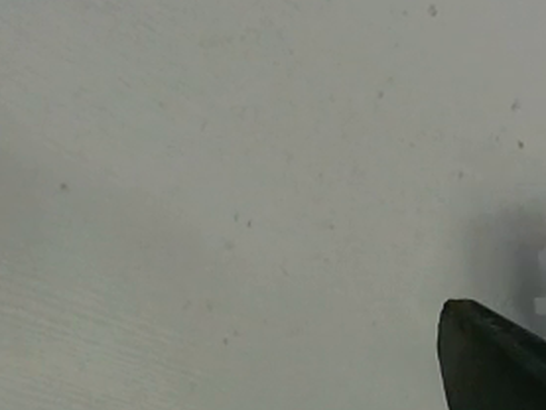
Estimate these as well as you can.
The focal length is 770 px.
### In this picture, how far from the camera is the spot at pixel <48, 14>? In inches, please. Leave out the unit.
12.9

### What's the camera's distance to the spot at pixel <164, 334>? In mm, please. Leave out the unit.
332

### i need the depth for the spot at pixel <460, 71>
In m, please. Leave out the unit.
0.494

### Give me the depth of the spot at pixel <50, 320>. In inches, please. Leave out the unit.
11.9

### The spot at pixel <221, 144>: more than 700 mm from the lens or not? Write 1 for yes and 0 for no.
0

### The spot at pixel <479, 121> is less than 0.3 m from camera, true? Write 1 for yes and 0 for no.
0

